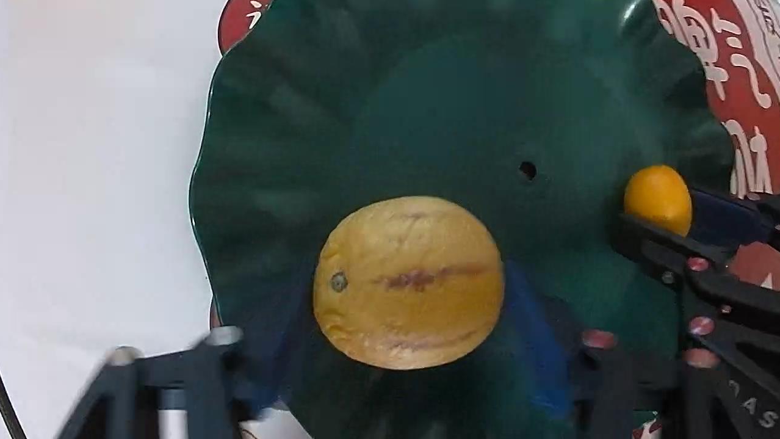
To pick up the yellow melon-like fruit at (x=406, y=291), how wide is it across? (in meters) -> Best guess: 0.050 meters.
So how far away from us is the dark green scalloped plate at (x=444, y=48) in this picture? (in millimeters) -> About 150 millimeters.
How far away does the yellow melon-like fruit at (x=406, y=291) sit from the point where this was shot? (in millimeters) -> Maybe 81 millimeters.
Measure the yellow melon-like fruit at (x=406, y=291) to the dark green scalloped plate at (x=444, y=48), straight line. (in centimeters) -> Close to 10.5 centimeters.
